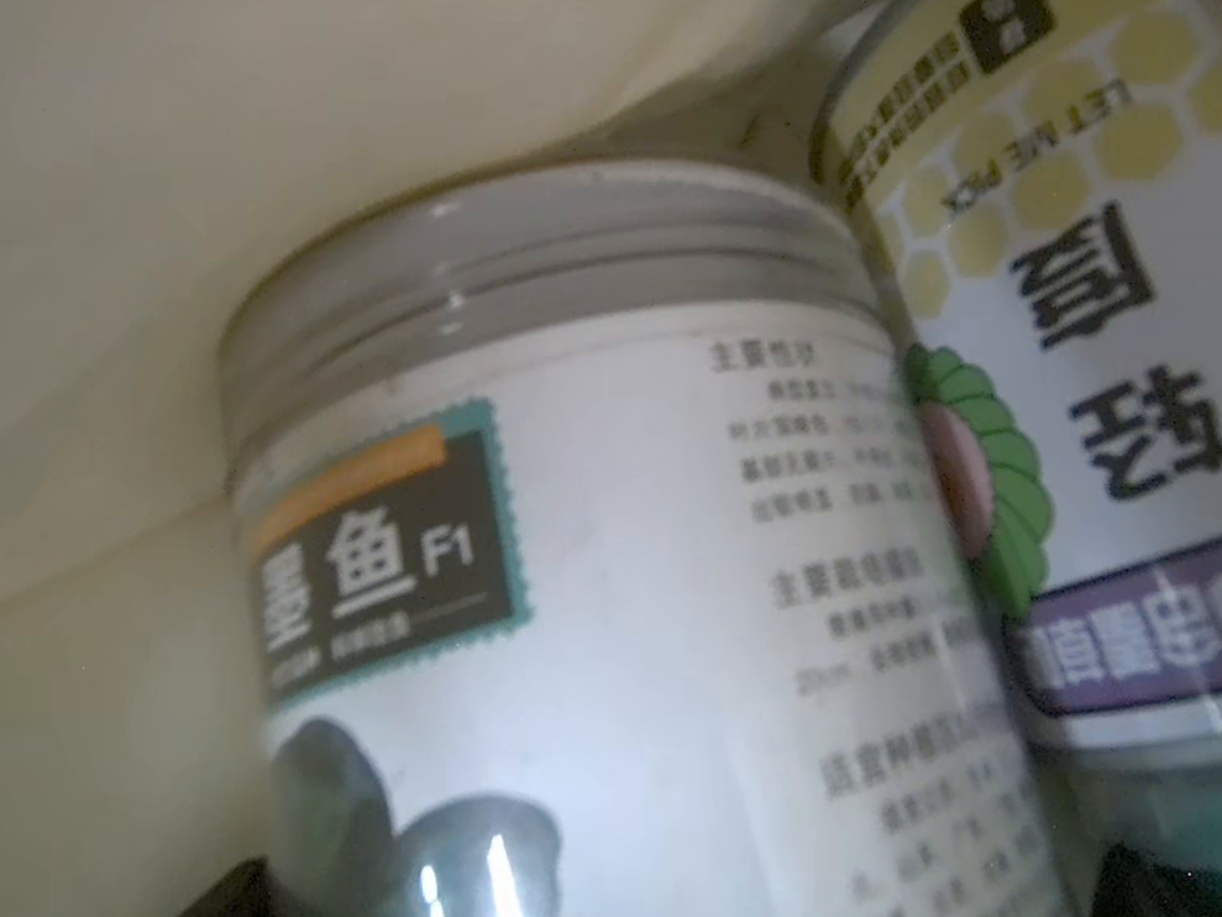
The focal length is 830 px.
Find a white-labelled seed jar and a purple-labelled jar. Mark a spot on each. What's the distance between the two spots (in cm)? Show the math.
White-labelled seed jar: pixel (628, 650), depth ≈ 7.2 cm
Purple-labelled jar: pixel (1205, 329), depth ≈ 8.0 cm
Gap across the image ≈ 6.1 cm
Depth gap = 8.0 − 7.2 = 0.8 cm
Straight-line distance = √(gap across the image² + depth gap²) = √(6.1² + 0.8²) = 6.2 cm
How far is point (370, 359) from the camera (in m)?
0.078
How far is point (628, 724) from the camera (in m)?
0.071
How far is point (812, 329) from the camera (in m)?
0.087
